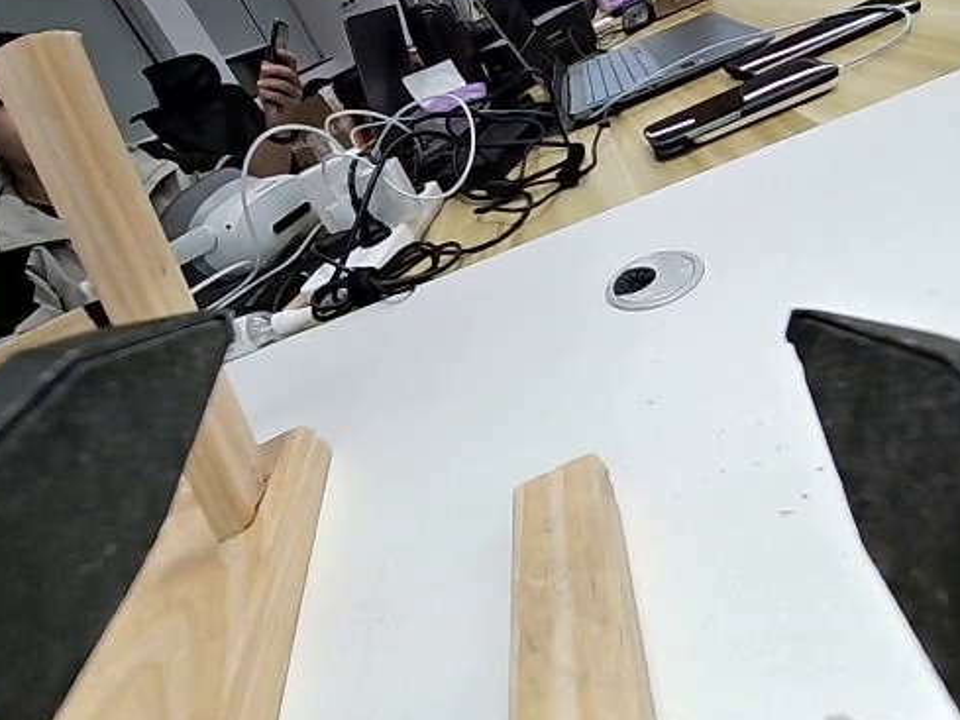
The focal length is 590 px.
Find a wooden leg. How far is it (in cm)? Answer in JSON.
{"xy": [580, 669], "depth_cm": 16.3}
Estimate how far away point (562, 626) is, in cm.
17.5
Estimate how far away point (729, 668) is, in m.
0.166
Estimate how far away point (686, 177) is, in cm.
48.0
